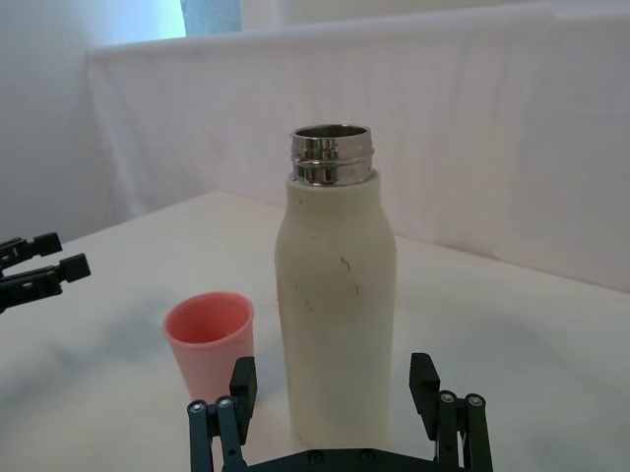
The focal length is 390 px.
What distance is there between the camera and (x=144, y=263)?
1.845 ft

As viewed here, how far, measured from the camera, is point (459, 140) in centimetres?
47.7

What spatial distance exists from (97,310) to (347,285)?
1.259ft

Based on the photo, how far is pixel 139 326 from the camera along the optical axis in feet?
1.39

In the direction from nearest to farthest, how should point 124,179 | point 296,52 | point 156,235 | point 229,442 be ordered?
point 229,442 → point 296,52 → point 156,235 → point 124,179

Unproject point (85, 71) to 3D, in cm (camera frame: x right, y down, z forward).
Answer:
(-54.7, -40.3, 90.2)

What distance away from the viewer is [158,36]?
1016mm

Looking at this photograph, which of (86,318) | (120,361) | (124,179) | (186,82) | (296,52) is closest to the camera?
(120,361)

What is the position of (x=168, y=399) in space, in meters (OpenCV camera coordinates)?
(-0.127, 0.135, 0.329)

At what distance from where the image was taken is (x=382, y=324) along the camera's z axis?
22.1 centimetres

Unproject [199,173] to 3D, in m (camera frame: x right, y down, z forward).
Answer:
(-0.252, -0.146, 0.822)

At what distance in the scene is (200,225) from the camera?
68.1 centimetres

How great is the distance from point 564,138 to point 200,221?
1.833 ft

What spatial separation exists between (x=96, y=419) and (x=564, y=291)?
495mm

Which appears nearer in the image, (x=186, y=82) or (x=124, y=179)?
(x=186, y=82)

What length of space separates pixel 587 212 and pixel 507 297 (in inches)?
4.97

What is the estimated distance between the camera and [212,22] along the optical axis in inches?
39.20

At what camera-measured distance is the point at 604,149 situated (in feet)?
1.28

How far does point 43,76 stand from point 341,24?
0.71m

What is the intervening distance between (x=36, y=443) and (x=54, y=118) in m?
0.82

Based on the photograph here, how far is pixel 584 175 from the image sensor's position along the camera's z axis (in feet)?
1.35

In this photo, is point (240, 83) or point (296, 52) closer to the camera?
point (296, 52)
